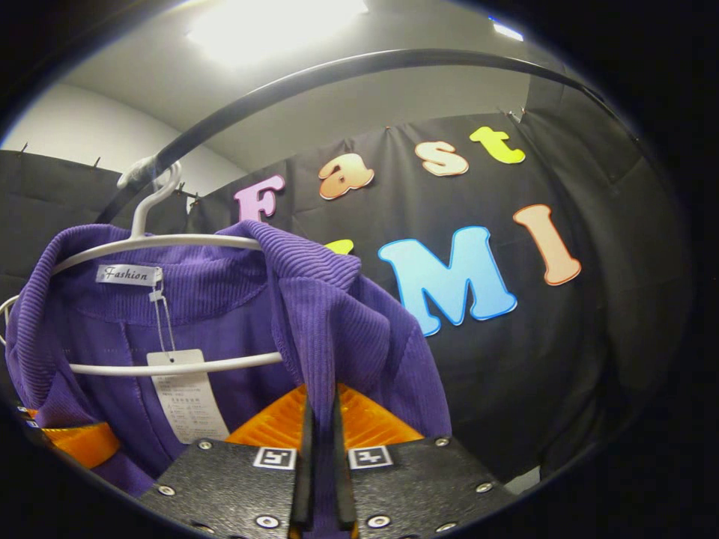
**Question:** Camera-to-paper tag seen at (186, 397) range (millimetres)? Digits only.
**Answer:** 108

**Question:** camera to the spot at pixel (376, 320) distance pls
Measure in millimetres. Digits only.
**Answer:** 140

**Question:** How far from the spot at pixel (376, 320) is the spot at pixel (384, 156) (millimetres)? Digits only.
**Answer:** 913

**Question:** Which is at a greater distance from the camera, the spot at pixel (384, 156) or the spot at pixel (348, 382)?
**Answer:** spot at pixel (384, 156)

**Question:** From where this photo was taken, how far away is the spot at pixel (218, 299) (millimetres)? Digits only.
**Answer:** 148

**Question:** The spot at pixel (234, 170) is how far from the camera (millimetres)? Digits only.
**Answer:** 2202

